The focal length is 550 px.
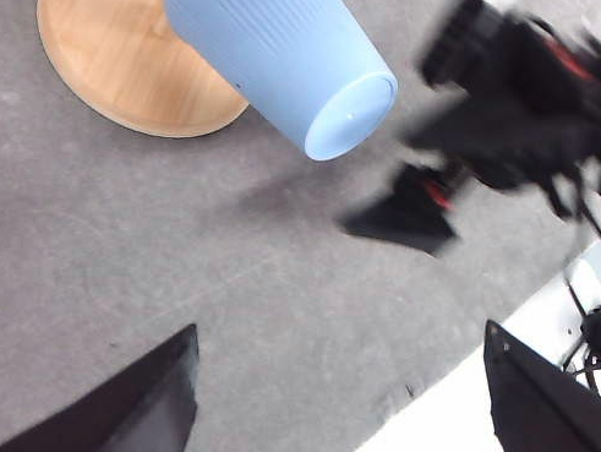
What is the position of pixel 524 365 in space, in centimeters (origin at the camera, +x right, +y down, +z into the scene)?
(4.2, 2.6, 10.2)

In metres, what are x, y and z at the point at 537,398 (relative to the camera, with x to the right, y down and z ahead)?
(0.040, 0.029, 0.093)

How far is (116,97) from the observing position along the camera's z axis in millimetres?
365

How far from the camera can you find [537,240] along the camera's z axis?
0.547m

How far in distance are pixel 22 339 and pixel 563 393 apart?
0.994ft

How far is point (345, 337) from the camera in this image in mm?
417

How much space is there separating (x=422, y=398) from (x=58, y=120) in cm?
32.7

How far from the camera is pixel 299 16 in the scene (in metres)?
0.257

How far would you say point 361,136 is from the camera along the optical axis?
291 mm

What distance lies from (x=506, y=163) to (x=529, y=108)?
31 mm

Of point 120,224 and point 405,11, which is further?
point 405,11

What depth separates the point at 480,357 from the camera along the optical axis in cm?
47.3

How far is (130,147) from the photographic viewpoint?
374 millimetres

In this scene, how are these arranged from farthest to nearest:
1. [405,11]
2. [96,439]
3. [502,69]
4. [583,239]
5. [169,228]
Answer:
[583,239] → [405,11] → [169,228] → [502,69] → [96,439]

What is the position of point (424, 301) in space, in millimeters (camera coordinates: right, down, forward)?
(103, 63, 460)

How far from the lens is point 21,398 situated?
0.314m

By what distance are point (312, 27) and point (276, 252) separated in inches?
7.41

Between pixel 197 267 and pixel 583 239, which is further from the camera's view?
pixel 583 239

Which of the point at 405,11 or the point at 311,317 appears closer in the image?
the point at 311,317

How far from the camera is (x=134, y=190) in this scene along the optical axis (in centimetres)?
36.8

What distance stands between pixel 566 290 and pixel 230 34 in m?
0.443

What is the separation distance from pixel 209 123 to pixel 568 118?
234 millimetres

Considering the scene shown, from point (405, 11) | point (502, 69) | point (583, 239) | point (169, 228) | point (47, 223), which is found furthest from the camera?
point (583, 239)
